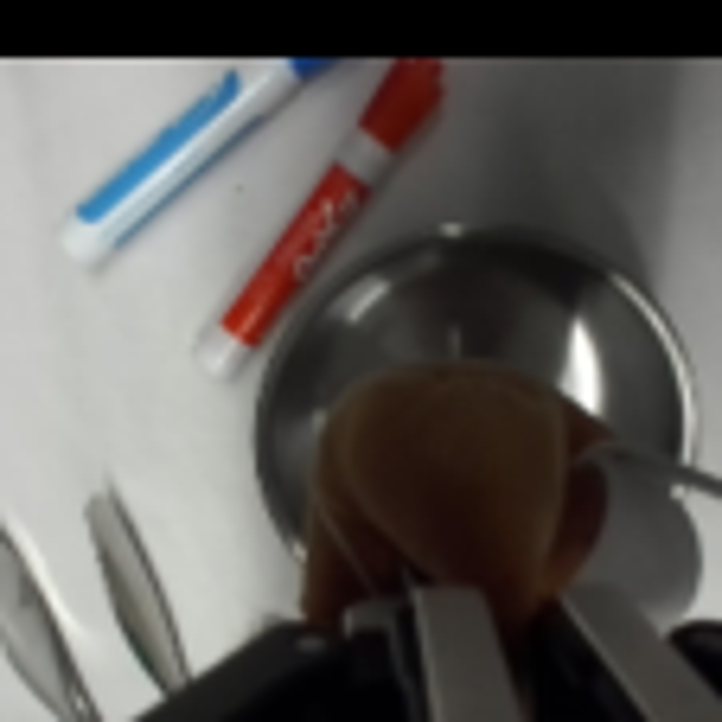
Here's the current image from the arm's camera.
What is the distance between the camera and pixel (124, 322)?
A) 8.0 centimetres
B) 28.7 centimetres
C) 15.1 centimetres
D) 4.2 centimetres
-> B) 28.7 centimetres
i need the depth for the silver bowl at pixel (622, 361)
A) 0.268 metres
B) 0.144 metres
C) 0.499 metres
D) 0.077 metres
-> A) 0.268 metres
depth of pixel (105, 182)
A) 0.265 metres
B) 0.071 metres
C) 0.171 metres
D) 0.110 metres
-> A) 0.265 metres
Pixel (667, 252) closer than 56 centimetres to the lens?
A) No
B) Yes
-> B) Yes
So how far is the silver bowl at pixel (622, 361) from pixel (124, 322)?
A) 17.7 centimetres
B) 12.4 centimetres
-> A) 17.7 centimetres
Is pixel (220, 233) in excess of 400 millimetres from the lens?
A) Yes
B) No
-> B) No
